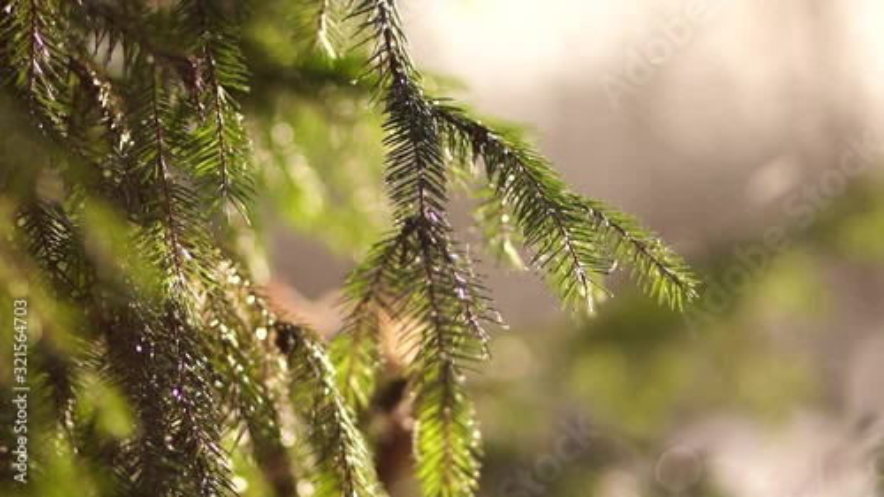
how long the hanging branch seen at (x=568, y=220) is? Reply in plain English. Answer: It measures roughly 5.8 in.
